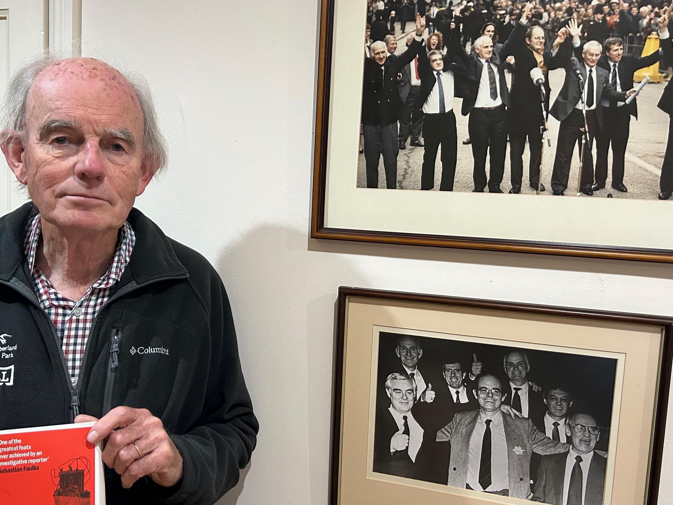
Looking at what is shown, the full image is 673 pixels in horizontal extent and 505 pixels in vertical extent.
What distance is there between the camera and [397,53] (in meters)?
0.96

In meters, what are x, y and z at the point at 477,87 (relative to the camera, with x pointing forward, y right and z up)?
(0.92, 0.25, 0.29)

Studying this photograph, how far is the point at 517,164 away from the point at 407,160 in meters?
0.19

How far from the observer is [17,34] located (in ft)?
3.85

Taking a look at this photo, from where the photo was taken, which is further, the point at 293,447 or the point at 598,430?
the point at 293,447

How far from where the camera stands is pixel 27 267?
904mm

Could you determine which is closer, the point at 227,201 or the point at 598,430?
the point at 598,430

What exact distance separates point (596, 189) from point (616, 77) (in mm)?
183

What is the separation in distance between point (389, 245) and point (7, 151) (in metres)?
0.70

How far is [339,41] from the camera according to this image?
0.98m

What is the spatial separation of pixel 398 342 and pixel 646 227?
0.47 meters

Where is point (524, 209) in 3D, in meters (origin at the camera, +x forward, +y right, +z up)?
(0.92, 0.33, 0.08)

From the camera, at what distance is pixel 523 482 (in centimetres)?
97

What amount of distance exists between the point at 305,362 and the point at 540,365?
45cm

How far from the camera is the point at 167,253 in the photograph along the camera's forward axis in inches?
38.9

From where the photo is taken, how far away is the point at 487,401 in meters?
0.97

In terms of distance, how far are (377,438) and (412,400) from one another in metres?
0.11

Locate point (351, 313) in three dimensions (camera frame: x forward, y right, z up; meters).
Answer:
(1.03, 0.03, -0.12)

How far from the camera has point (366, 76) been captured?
0.98 m

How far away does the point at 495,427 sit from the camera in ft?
3.18
